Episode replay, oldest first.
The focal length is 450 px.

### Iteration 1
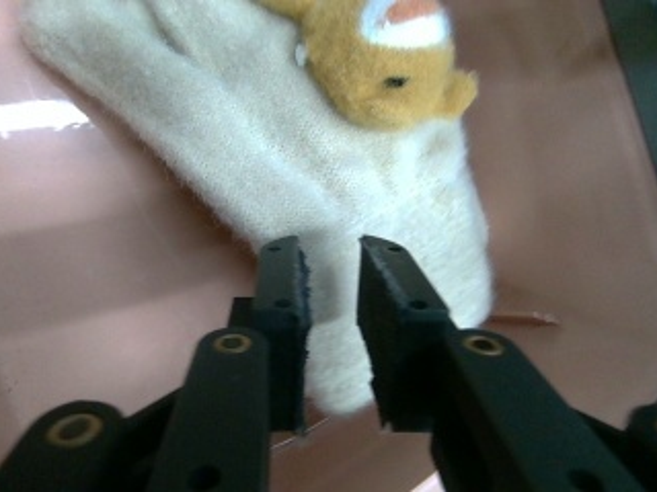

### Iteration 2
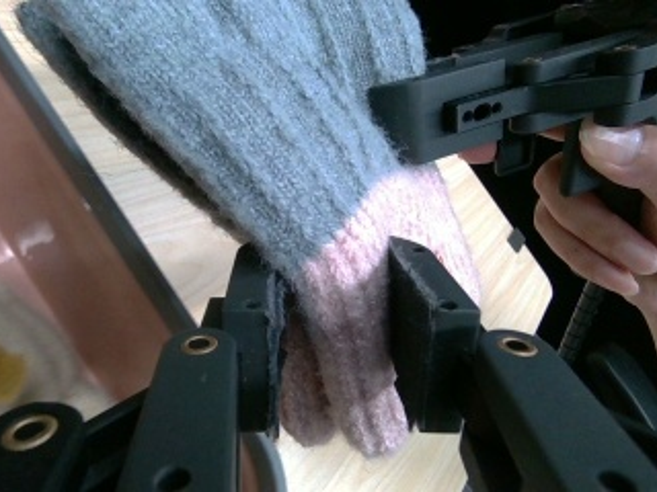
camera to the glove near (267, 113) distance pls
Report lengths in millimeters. about 107 mm
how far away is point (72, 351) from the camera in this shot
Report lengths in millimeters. about 197 mm
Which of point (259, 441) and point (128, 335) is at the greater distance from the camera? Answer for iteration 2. point (128, 335)
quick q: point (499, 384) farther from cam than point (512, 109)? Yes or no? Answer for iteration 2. no
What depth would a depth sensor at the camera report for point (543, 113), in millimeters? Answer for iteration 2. about 133 mm
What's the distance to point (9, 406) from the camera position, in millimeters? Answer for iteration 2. about 134 mm
